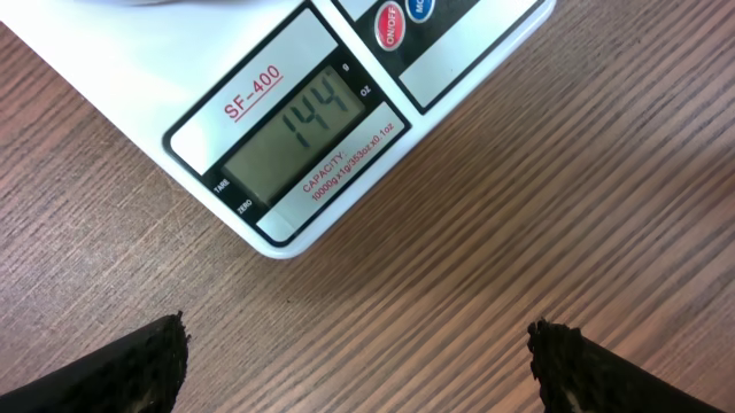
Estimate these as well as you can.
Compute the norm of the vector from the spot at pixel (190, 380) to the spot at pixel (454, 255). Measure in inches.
5.0 inches

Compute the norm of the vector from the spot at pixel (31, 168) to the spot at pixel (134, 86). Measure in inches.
2.4 inches

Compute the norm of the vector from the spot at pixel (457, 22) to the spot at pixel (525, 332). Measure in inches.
5.6 inches

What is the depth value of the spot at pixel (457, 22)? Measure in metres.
0.132 metres

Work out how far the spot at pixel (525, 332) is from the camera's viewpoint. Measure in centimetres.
18.0 centimetres

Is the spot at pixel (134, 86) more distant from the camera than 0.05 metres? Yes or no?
yes

